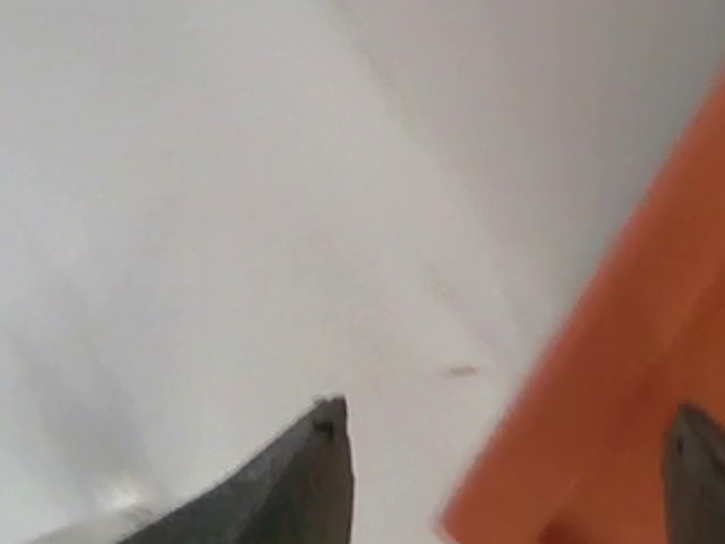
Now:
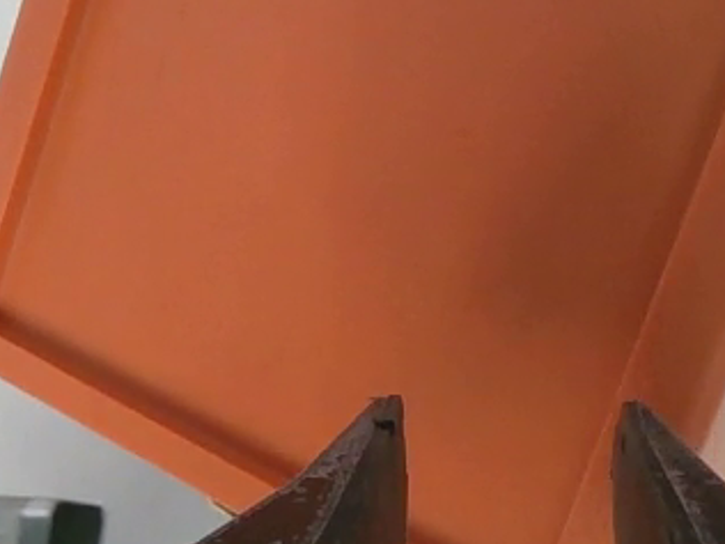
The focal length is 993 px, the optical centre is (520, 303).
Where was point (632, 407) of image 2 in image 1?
on the gripper
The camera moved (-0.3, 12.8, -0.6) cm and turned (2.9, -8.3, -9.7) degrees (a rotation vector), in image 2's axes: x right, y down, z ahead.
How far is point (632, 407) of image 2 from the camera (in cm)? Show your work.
Same point in image 1: it moves with the camera, so can't triangulate
Depth: about 13.8 cm
